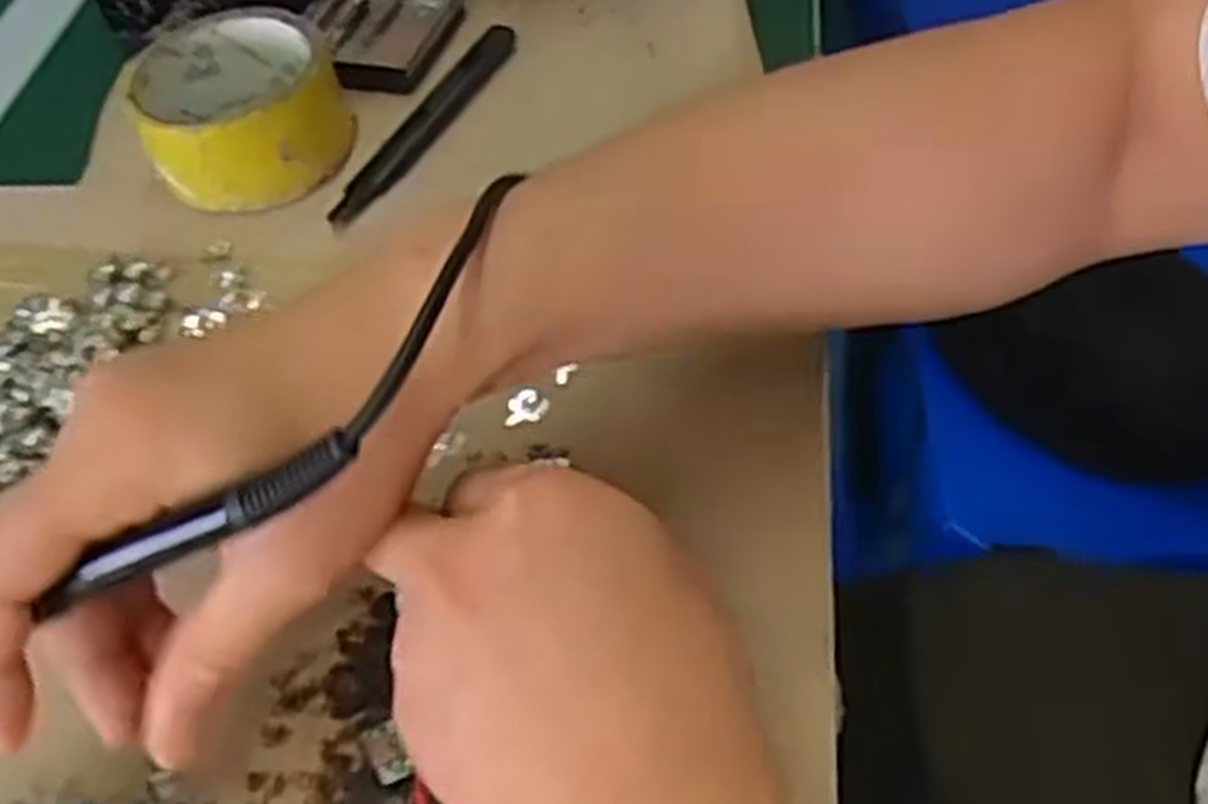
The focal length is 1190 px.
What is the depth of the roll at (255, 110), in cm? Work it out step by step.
Opposite edges: (130, 110), (352, 110)
Physical size ~ 9.6 cm
Size in the image = 352 - 130 = 222 px
Distance = focal length * physical size / size in the image = 1190 * 9.6 / 222 = 51.5 cm
